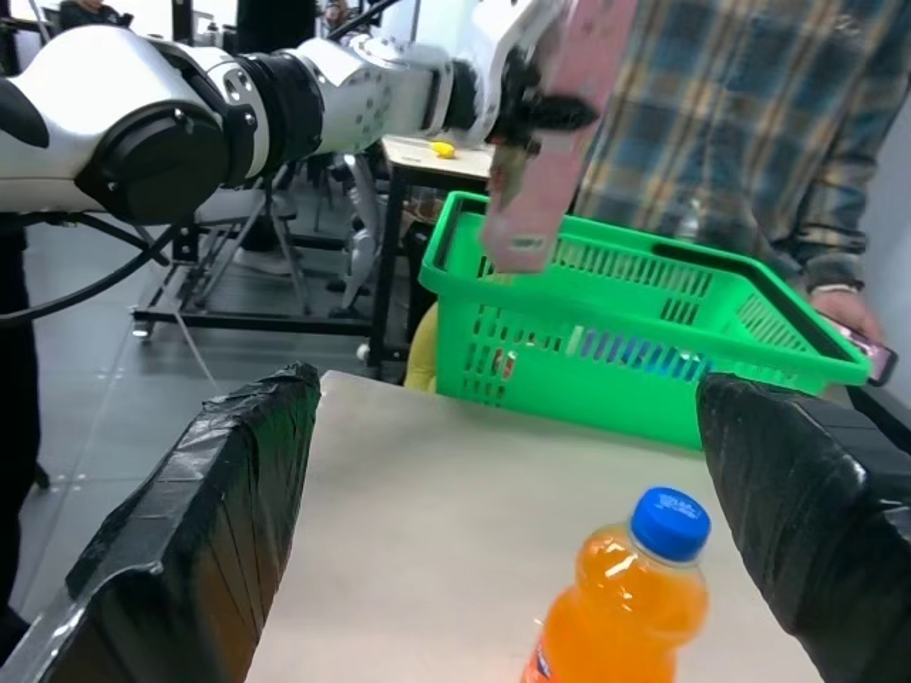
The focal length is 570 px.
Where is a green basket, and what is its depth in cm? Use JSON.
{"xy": [641, 342], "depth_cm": 49.3}
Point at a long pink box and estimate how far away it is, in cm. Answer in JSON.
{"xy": [548, 157], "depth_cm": 40.9}
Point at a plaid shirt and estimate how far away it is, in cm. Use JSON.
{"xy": [739, 128], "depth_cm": 78.2}
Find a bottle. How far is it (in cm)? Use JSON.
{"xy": [627, 598], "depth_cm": 22.1}
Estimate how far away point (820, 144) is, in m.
0.788
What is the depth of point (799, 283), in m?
0.828
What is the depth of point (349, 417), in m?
0.486
